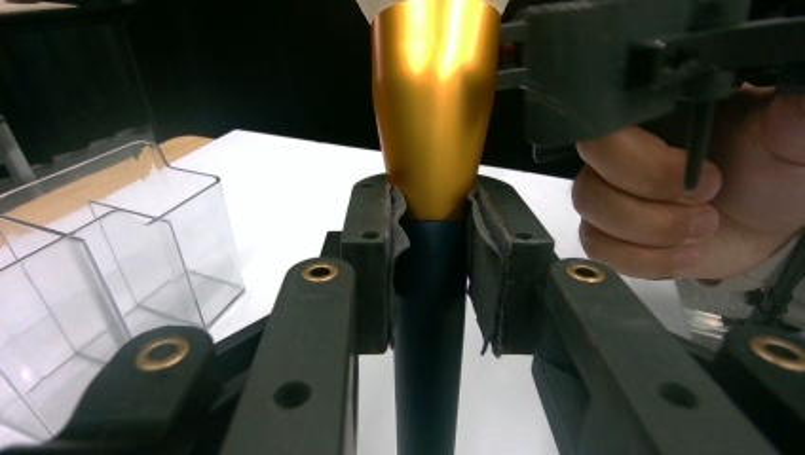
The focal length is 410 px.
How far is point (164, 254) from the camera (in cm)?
21.0
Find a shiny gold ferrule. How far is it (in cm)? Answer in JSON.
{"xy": [433, 35], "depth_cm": 7.6}
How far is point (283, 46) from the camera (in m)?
1.08
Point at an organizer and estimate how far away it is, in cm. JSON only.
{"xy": [118, 256], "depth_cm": 18.6}
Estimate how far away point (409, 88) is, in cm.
7.9
